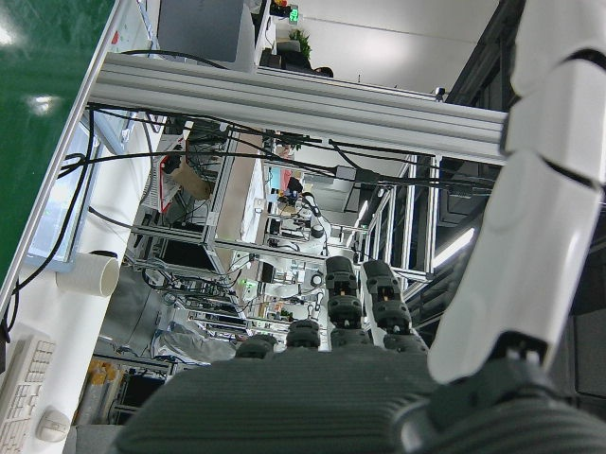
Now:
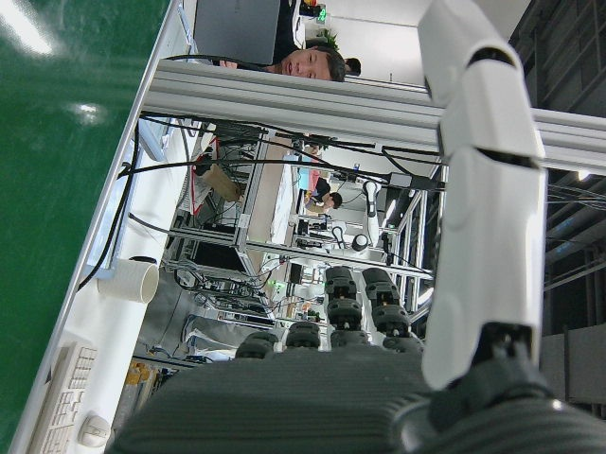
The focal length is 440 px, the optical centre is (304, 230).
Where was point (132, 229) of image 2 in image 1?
[92, 223]
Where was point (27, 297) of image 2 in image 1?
out of view
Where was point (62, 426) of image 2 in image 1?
[18, 419]
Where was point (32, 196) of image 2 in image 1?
out of view
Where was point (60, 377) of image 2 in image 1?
[16, 370]
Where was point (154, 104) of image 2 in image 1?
[108, 96]
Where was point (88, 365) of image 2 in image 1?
[46, 359]
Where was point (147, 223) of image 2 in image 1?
[107, 218]
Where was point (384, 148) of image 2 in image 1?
[334, 144]
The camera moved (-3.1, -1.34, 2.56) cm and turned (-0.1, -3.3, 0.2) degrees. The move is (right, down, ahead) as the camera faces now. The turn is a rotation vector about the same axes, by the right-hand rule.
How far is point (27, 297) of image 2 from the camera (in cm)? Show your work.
Match in image 1: out of view, so can't triangulate
Depth by eye ≈ 25.8 cm
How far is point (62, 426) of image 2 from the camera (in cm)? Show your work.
Match in image 1: (18, 419)
Lens distortion: small
With the camera's turn undone = (18, 419) rotated by (0.1, 3.3, -0.2) degrees = (54, 413)
Parallax in y = 413 - 426 = -13 px
Pixels from centre = 413 - 230 = 183 px
Depth = (focal length × move down - pixels from centre × move ahead) / parallax = (440 × (-1.34) - 183 × 2.56) / (-13) = (-589.6 - 468.48) / (-13) = -1058.08 / (-13) = 81.4 cm
